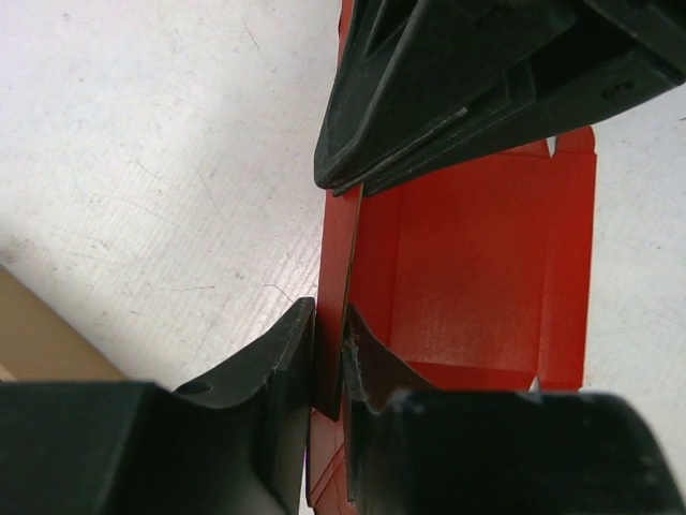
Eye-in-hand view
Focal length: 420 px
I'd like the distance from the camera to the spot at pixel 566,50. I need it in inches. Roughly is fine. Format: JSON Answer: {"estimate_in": 3}
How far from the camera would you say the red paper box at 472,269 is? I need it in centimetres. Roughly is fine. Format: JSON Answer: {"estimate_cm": 22}
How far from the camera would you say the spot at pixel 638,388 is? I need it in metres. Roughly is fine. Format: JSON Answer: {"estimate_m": 0.22}
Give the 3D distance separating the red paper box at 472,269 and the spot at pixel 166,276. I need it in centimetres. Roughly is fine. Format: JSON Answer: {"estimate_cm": 17}
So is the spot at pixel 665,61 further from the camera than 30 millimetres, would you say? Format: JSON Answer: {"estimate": true}
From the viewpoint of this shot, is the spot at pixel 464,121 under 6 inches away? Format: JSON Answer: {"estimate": true}
